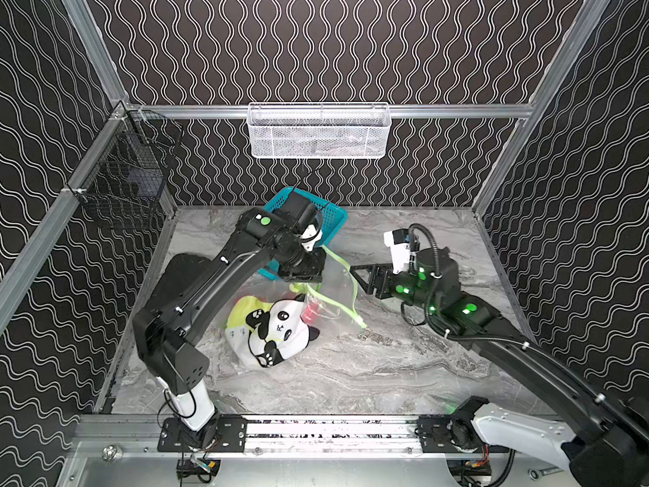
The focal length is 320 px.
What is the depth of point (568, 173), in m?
0.83
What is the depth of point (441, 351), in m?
0.89
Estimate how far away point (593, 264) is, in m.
0.75
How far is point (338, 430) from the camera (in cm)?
77.3
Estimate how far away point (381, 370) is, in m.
0.86
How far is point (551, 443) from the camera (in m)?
0.49
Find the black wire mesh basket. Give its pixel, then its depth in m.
(123, 178), 0.966 m
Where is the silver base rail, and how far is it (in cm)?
(282, 451), 74.8 cm
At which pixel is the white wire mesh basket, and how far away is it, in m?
(287, 130), 1.042 m
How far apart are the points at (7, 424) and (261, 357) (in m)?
0.48
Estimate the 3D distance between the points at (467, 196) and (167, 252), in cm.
112.1
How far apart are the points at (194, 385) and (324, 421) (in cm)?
42.3
